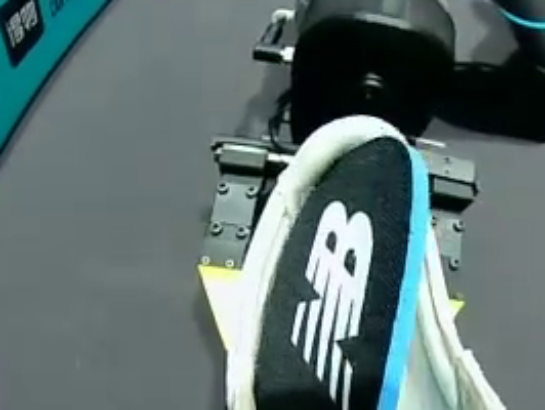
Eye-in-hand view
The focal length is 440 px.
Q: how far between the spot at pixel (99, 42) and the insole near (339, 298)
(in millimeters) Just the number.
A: 391
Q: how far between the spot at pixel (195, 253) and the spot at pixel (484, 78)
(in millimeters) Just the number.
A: 328
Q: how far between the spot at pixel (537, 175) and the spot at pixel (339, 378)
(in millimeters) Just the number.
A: 293
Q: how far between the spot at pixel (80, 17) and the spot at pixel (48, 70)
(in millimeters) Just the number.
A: 76
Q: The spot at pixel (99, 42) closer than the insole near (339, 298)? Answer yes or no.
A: No
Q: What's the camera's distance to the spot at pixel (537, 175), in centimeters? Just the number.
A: 31.1
